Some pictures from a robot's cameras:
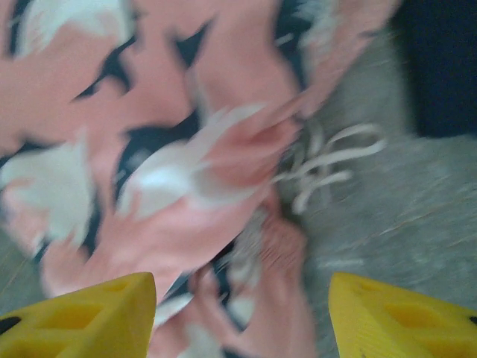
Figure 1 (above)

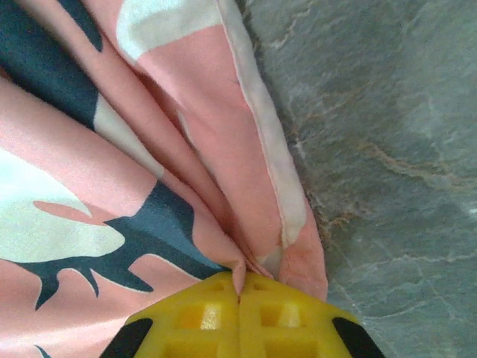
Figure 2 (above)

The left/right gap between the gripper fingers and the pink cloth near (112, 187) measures 3.4 cm to the left.
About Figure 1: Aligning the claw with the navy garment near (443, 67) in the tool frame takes 10.4 cm to the right and 5.8 cm up.
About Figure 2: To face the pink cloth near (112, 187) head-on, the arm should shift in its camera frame up.
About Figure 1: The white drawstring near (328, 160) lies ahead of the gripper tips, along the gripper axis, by 10.7 cm.
